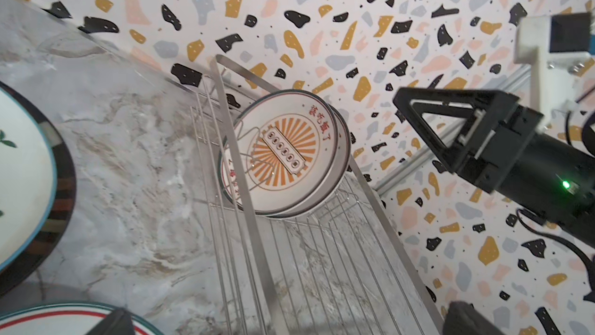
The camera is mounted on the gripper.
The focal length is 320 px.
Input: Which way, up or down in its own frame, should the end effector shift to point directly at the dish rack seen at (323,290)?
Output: down
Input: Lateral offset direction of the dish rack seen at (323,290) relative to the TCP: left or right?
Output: right
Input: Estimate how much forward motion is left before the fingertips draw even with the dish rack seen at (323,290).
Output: roughly 0.262 m
